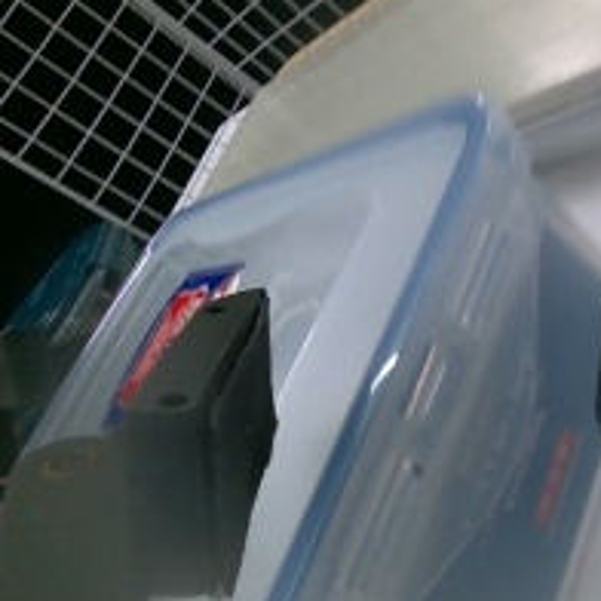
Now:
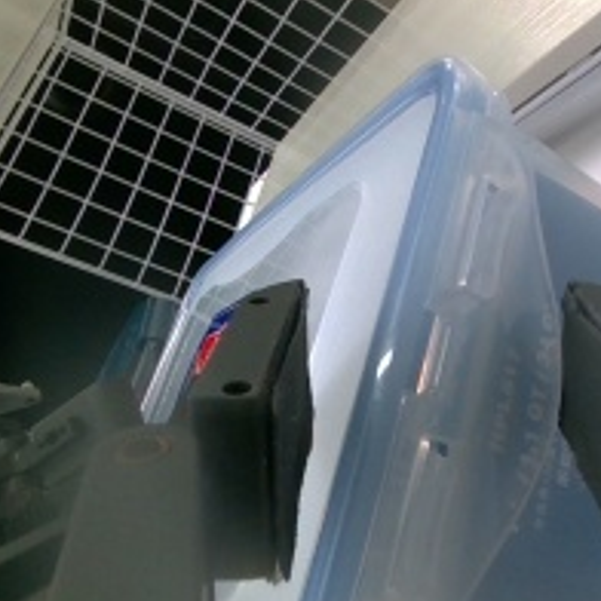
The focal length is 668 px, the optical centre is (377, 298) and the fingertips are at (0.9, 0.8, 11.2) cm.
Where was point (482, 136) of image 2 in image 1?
[504, 185]
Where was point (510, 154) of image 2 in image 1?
[525, 207]
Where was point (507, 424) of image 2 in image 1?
[477, 452]
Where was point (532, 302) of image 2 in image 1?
[519, 344]
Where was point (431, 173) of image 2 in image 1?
[451, 210]
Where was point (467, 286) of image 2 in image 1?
[468, 325]
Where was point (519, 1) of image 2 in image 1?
[537, 23]
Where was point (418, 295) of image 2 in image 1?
[422, 326]
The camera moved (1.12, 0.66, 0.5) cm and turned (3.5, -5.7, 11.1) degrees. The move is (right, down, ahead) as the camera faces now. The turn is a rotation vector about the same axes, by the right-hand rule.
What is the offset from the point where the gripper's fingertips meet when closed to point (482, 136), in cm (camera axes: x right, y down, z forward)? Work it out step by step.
In image 1: (504, 185)
Lens distortion: small
Corrected for the turn = (504, 185) rotated by (-3.5, 5.7, -11.1) degrees = (552, 195)
Shift in x = 552 - 482 = 70 px
Pixels from centre = 552 - 377 = 175 px
Depth = (focal length · move right - pixels from centre · move ahead) / shift = (668 · 1.12 - 175 · 0.5) / 70 = (748.16 - 87.5) / 70 = 660.66 / 70 = 9.4 cm
Right of the camera = (x - centre x) · depth / focal length = (482 - 377) · 9.4 / 668 = 1.5 cm
Down from the camera = (y - centre y) · depth / focal length = (136 - 298) · 9.4 / 668 = -2.3 cm
From the fingertips = (right, down, depth) - fingertips = (1.5, -2.3, 9.4) - (0.9, 0.8, 11.2) = (0.6, -3.1, -1.8) cm
Would closing now pinch that exact spot? no
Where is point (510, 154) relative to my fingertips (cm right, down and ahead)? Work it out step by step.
In image 1: (525, 207)
Lens distortion: small
Corrected for the turn = (525, 207) rotated by (-3.5, 5.7, -11.1) degrees = (578, 213)
Shift in x = 578 - 510 = 68 px
Pixels from centre = 578 - 377 = 201 px
Depth = (focal length · move right - pixels from centre · move ahead) / shift = (668 · 1.12 - 201 · 0.5) / 68 = (748.16 - 100.5) / 68 = 647.66 / 68 = 9.5 cm
Right of the camera = (x - centre x) · depth / focal length = (510 - 377) · 9.5 / 668 = 1.9 cm
Down from the camera = (y - centre y) · depth / focal length = (154 - 298) · 9.5 / 668 = -2.0 cm
From the fingertips = (right, down, depth) - fingertips = (1.9, -2.0, 9.5) - (0.9, 0.8, 11.2) = (1.0, -2.8, -1.7) cm
Would closing now pinch that exact spot? no
